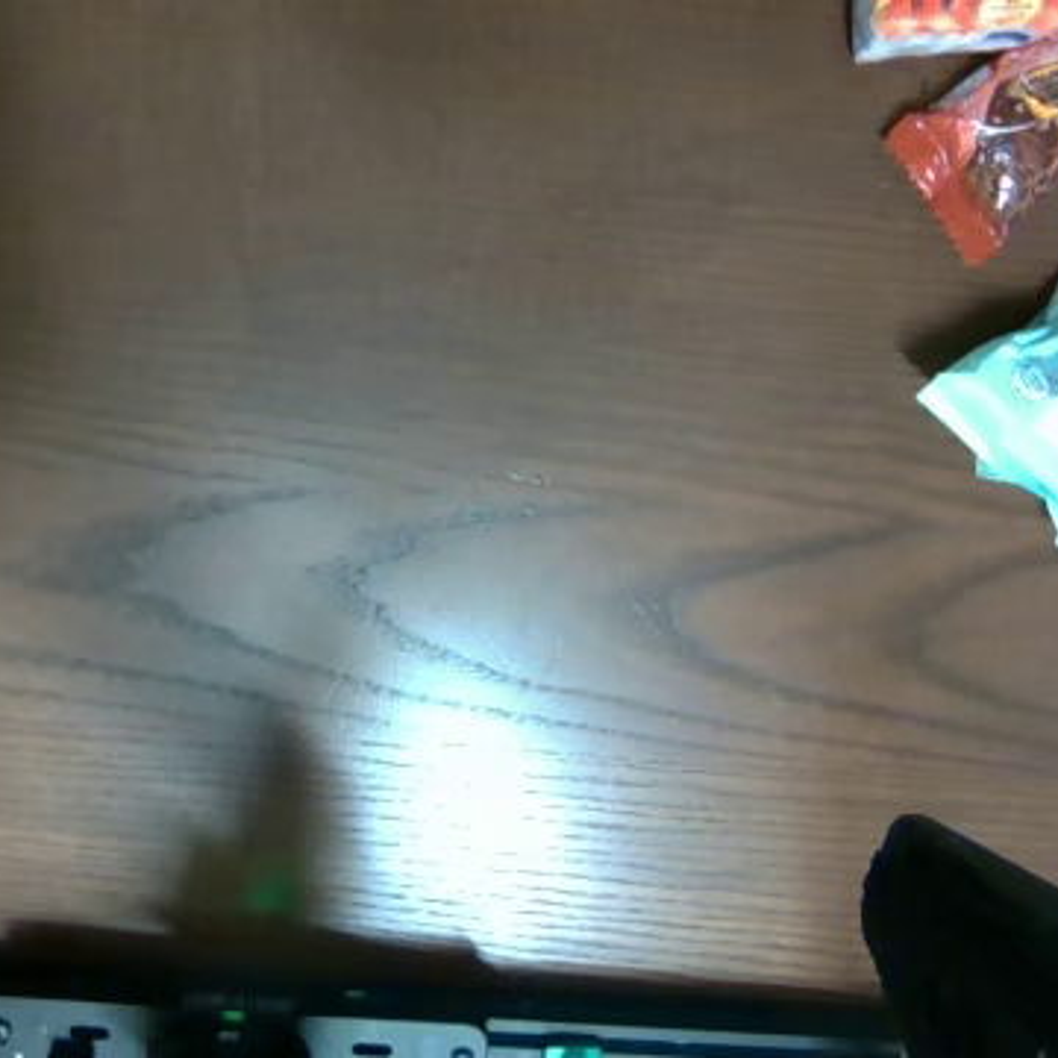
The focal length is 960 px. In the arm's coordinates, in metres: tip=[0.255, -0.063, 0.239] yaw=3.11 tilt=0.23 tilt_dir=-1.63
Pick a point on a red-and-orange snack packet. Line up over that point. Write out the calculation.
Red-and-orange snack packet: at (1024, 119)
Spot straight below the gripper: (400, 465)
Error right in the image ≈ 0.192 m
Error up in the image ≈ 0.113 m
Image right, in the arm's axes = (cos(yaw), sin(yaw)) = (cos(3.11), sin(3.11)) = (-1.000, 0.032)
Image up, in the arm's axes = (-sin(yaw), cos(yaw)) = (-0.032, -1.000)
Move = error right * image right + error up * image up = 0.192 * (-1.000, 0.032) + 0.113 * (-0.032, -1.000) = (-0.196, -0.107) m
Goal = tip + move = (0.255, -0.063) + (-0.196, -0.107) = (0.059, -0.170) m
Length of the move = sqrt((-0.196)^2 + (-0.107)^2) = 0.223 m
Lined up to begin with (within 0.02 m)? 0.223 >= 0.02, so no
